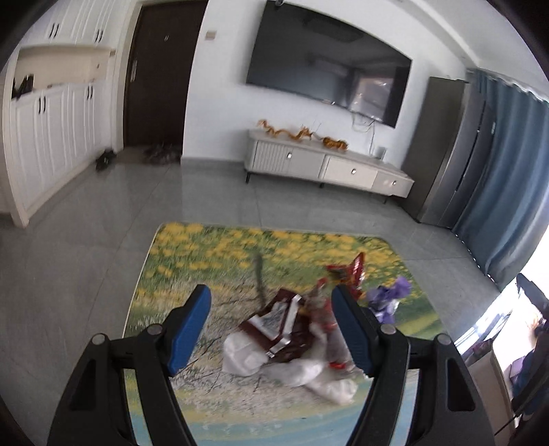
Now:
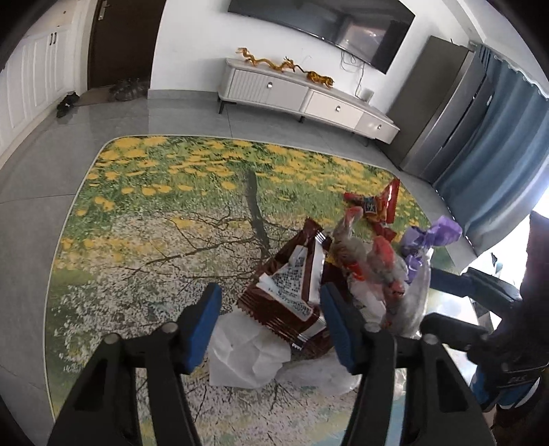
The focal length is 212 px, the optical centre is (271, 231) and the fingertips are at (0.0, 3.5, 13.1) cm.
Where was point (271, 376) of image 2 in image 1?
[256, 369]
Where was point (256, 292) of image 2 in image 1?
[248, 322]
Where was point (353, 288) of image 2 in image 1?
[311, 328]
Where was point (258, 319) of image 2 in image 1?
[250, 336]
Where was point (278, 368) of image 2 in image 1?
[260, 365]
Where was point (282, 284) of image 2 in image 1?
[268, 323]
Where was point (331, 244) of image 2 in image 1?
[305, 302]
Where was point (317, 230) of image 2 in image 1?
[291, 293]
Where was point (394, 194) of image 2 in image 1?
[360, 263]
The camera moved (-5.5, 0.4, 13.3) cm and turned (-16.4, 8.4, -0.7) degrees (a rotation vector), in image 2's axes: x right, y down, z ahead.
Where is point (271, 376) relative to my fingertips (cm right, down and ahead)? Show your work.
Same point in image 1: (256, 369)
Lens distortion: too large to triangulate
Depth ≈ 11.7 cm
Right of the camera ≈ 0.0 cm
Down from the camera ≈ 9.7 cm
From the fingertips = (right, down, depth) − fingertips = (0.0, 9.7, 11.7) − (0.0, 3.5, 13.1) = (0.0, 6.2, -1.4) cm
If I closed now, would that point be between the fingertips? no
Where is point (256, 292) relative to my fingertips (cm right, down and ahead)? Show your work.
Same point in image 1: (248, 322)
Lens distortion: too large to triangulate
Depth ≈ 11.2 cm
Right of the camera = (x − centre x) × depth ÷ focal length = (256 − 271) × 11.2 ÷ 212 = -0.8 cm
Down from the camera = (y − centre y) × depth ÷ focal length = (292 − 231) × 11.2 ÷ 212 = 3.2 cm
From the fingertips = (right, down, depth) − fingertips = (-0.8, 3.2, 11.2) − (0.0, 3.5, 13.1) = (-0.8, -0.3, -1.9) cm
If I closed now, would that point be between the fingertips? yes
